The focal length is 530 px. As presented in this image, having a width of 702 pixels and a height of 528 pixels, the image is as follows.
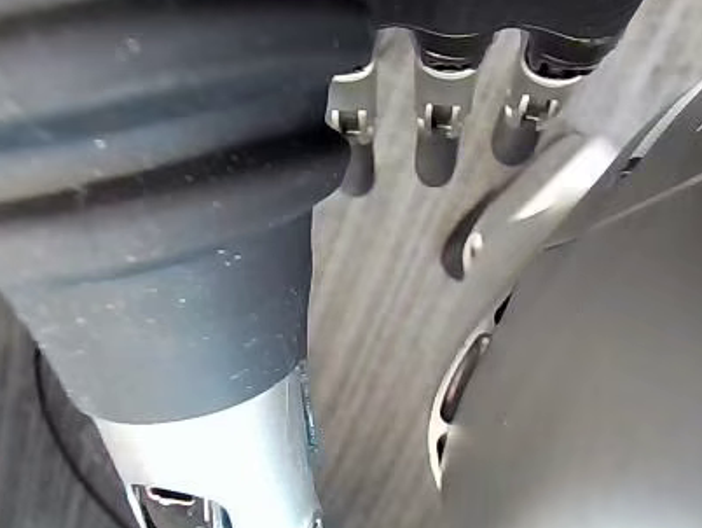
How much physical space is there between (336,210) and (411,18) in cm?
60.3

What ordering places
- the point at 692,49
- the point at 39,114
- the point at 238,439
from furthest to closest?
the point at 692,49
the point at 238,439
the point at 39,114

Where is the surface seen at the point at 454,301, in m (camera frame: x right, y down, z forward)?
(0.132, 0.048, 0.663)

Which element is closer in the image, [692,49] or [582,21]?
[582,21]

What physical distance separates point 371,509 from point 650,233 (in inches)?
29.08

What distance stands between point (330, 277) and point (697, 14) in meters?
0.50

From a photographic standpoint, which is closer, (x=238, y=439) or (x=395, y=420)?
(x=238, y=439)

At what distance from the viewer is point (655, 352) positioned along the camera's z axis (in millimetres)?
91

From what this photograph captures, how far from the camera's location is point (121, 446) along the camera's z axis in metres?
0.07

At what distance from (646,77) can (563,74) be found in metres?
0.54

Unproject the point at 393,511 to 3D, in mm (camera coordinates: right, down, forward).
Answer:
(62, 359, 740)

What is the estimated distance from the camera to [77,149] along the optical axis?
0.05m

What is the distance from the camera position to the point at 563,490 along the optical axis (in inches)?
3.72

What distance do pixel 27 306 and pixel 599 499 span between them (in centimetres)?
8.9

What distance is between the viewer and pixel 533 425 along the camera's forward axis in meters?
0.11

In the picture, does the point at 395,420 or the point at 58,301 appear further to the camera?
the point at 395,420

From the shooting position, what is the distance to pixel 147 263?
0.05 m

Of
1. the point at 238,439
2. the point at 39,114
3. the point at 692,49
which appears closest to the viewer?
the point at 39,114

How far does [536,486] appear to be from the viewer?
0.10m

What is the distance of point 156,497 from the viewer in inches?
2.98

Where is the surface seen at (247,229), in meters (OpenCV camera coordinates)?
(-0.010, -0.003, 0.052)

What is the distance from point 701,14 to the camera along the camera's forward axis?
0.55 meters
